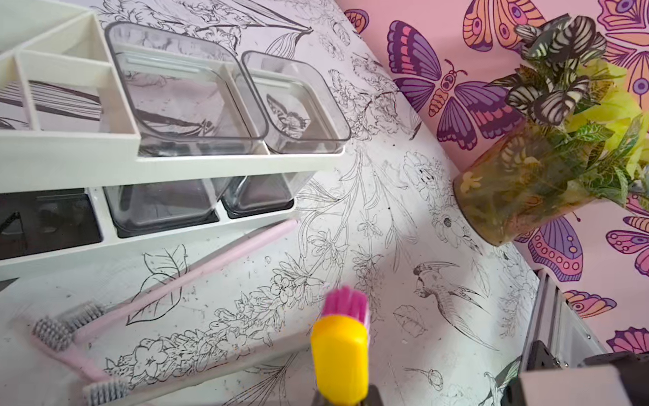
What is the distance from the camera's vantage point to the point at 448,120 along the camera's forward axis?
0.68m

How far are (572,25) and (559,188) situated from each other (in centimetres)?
19.9

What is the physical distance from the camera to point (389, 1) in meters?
0.69

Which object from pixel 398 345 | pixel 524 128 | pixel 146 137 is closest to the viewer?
pixel 146 137

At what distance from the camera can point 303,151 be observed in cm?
24.8

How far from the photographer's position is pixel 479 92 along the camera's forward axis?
625mm

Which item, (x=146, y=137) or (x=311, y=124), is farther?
(x=311, y=124)

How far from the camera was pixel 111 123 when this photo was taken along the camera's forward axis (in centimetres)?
16.7

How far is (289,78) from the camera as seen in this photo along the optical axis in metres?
0.27

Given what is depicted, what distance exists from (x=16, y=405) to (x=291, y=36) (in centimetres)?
50.5

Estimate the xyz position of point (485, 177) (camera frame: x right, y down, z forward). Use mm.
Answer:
(270, -40, 535)

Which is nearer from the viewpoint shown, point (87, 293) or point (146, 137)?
point (146, 137)

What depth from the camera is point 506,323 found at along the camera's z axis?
450 mm

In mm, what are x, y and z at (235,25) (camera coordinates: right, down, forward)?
(-116, -218, 458)

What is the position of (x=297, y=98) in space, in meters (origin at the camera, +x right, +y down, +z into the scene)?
(-0.021, -0.079, 0.274)

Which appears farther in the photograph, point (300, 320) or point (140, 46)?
point (300, 320)

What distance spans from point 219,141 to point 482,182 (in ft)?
1.55

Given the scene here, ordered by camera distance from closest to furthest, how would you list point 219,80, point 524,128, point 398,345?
point 219,80 → point 398,345 → point 524,128

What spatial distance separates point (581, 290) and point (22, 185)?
0.78 meters

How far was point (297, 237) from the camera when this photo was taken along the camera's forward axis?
325 mm

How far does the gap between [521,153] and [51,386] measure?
1.829 ft

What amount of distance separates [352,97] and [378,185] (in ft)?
0.55

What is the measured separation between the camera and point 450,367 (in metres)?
0.34
